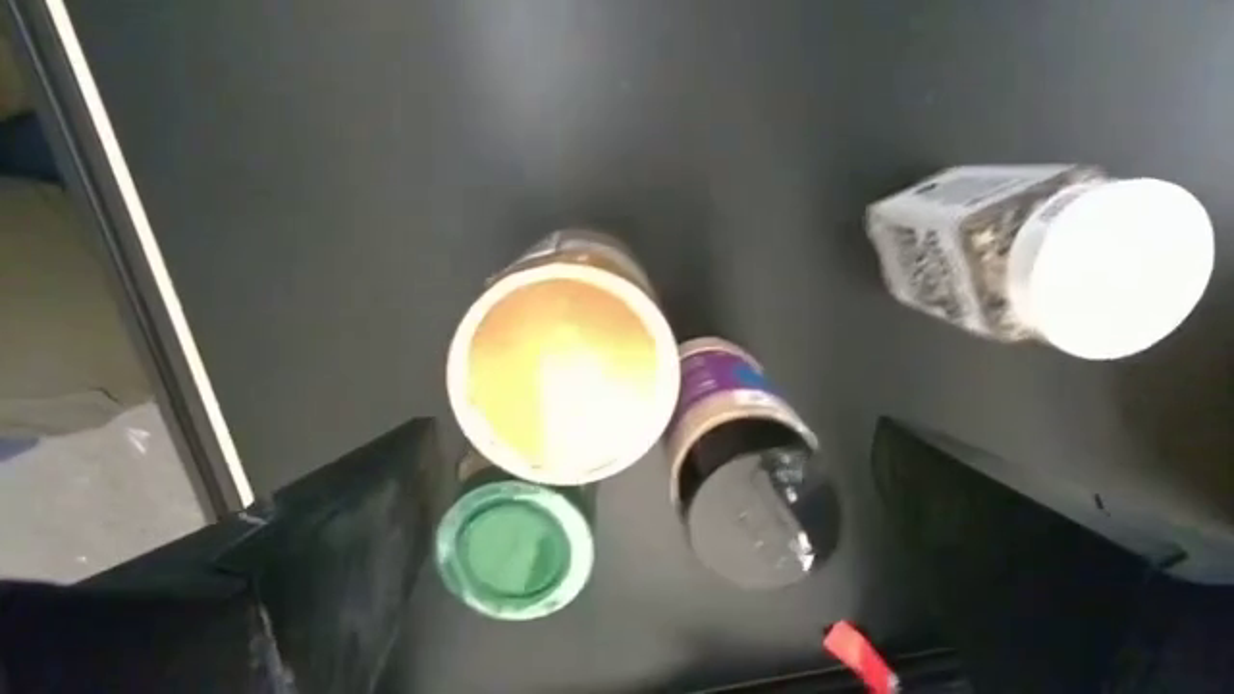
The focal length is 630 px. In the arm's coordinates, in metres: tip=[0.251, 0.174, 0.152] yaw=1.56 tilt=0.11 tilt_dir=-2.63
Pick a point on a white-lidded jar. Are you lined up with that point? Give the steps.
White-lidded jar: at (1051, 261)
Where the gripper would land: (667, 361)
Offset right in the image ≈ 0.097 m
Offset up in the image ≈ 0.025 m
Image right, in the arm's axes = (cos(yaw), sin(yaw)) = (cos(1.56), sin(1.56)) = (0.011, 1.000)
Image up, in the arm's axes = (-sin(yaw), cos(yaw)) = (-1.000, 0.011)
Move = offset right · image right + offset up · image up = 0.097 · (0.011, 1.000) + 0.025 · (-1.000, 0.011) = (-0.024, 0.097) m
Target = tip + move = (0.251, 0.174) + (-0.024, 0.097) = (0.227, 0.271) m
Length of the move = √((-0.024)² + 0.097²) = 0.100 m
Lined up (within 0.02 m)? 0.100 ≥ 0.02, so no
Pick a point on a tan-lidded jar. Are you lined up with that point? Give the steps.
Tan-lidded jar: at (560, 376)
Where the gripper would land: (667, 361)
Offset right in the image ≈ -0.027 m
Offset up in the image ≈ -0.004 m
Image right, in the arm's axes = (cos(yaw), sin(yaw)) = (cos(1.56), sin(1.56)) = (0.011, 1.000)
Image up, in the arm's axes = (-sin(yaw), cos(yaw)) = (-1.000, 0.011)
Move = offset right · image right + offset up · image up = -0.027 · (0.011, 1.000) + (-0.004) · (-1.000, 0.011) = (0.004, -0.027) m
Target = tip + move = (0.251, 0.174) + (0.004, -0.027) = (0.255, 0.147) m
Length of the move = √(0.004² + (-0.027)²) = 0.027 m
Lined up (within 0.02 m)? 0.027 ≥ 0.02, so no
